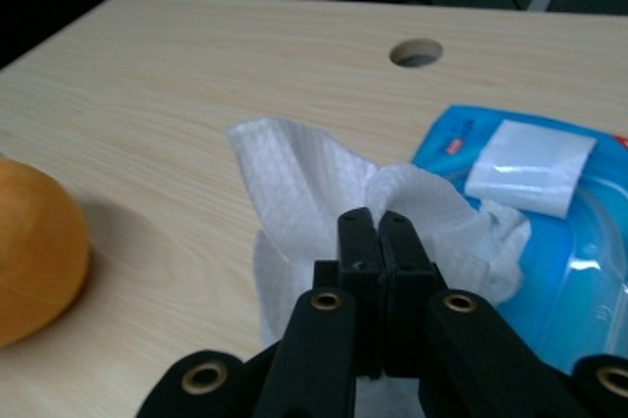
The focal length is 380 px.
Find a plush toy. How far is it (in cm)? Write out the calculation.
Location: (25, 230)
Endpoints: (25, 165), (25, 334)
Apparent size = 334 - 165 = 169 px
Real size ≈ 10.3 cm
Distance from the camera = focal length * real size / apparent size = 380 * 10.3 / 169 = 23.2 cm
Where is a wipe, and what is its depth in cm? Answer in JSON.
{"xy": [309, 180], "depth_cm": 11.4}
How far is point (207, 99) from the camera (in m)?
0.382
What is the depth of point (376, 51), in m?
0.374
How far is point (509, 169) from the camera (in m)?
0.157
